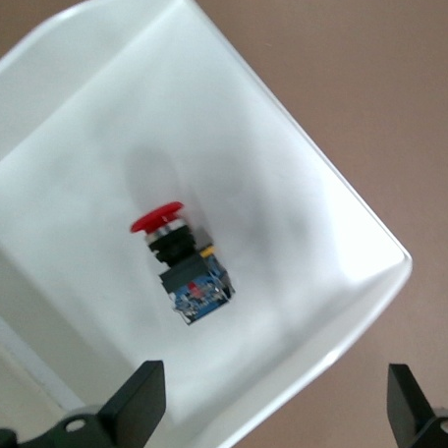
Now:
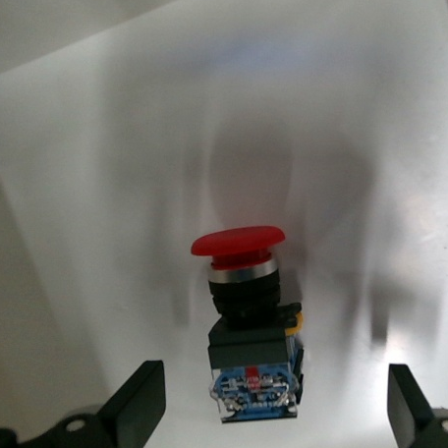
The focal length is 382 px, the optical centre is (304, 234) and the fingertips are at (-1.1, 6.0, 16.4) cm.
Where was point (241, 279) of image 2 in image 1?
[163, 235]
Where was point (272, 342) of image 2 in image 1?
[195, 263]
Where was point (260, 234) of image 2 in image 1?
[167, 207]
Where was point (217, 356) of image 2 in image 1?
[168, 285]
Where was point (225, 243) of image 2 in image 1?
[148, 219]
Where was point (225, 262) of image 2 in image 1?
[151, 229]
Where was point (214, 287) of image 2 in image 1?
[151, 246]
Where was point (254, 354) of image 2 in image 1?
[188, 274]
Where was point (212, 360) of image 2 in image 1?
[166, 288]
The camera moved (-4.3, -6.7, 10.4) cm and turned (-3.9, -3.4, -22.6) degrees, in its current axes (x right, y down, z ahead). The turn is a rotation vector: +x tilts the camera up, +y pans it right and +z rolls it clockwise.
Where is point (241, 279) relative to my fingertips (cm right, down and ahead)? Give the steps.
Match in image 1: (163, 235)
Lens distortion: small
Without the rotation = (163, 235) rotated by (3.9, 3.4, 22.6) degrees = (202, 161)
Disparity in y = 161 - 279 = -118 px
Pixels from centre = 161 - 234 = -73 px
Depth = (focal length * move down - pixels from centre * move ahead) / disparity = (382 * (-6.7) - (-73) * 10.4) / (-118) = (-2559.4 - (-759.2)) / (-118) = -1800.2 / (-118) = 15.3 cm
Right of the camera = (x - centre x) * depth / focal length = (241 - 304) * 15.3 / 382 = -2.5 cm
Down from the camera = (y - centre y) * depth / focal length = (279 - 234) * 15.3 / 382 = 1.8 cm
From the fingertips = (right, down, depth) - fingertips = (-2.5, 1.8, 15.3) - (-1.1, 6.0, 16.4) = (-1.4, -4.2, -1.1) cm
Would the fingertips close on that exact spot? no
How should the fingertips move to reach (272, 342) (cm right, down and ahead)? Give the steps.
Match in image 1: (195, 263)
Lens distortion: small
Without the rotation = (195, 263) rotated by (3.9, 3.4, 22.6) degrees = (221, 198)
Disparity in y = 198 - 342 = -144 px
Pixels from centre = 198 - 234 = -36 px
Depth = (focal length * move down - pixels from centre * move ahead) / disparity = (382 * (-6.7) - (-36) * 10.4) / (-144) = (-2559.4 - (-374.4)) / (-144) = -2185 / (-144) = 15.2 cm
Right of the camera = (x - centre x) * depth / focal length = (272 - 304) * 15.2 / 382 = -1.3 cm
Down from the camera = (y - centre y) * depth / focal length = (342 - 234) * 15.2 / 382 = 4.3 cm
From the fingertips = (right, down, depth) - fingertips = (-1.3, 4.3, 15.2) - (-1.1, 6.0, 16.4) = (-0.2, -1.7, -1.2) cm
Would the fingertips close on that exact spot? maybe
